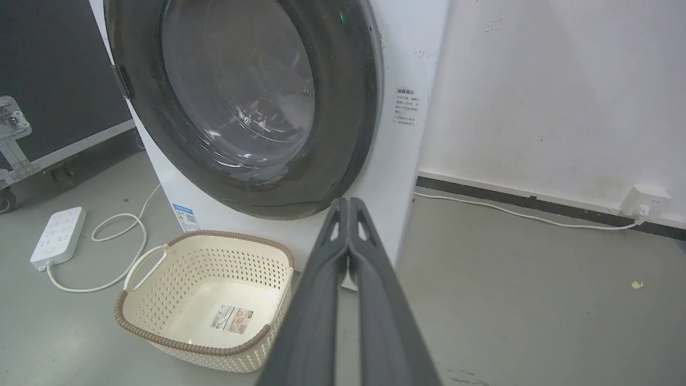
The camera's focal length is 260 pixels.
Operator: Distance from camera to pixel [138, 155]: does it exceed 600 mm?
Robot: Yes.
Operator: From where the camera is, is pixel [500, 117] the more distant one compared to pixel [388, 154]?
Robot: Yes.
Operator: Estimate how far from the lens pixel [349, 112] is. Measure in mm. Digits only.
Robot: 338
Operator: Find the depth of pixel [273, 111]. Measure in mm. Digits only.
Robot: 483
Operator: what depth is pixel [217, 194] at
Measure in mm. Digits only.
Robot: 542
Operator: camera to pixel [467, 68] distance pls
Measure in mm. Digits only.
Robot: 755
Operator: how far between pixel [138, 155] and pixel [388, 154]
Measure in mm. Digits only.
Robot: 1370
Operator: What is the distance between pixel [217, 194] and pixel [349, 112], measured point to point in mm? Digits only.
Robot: 352
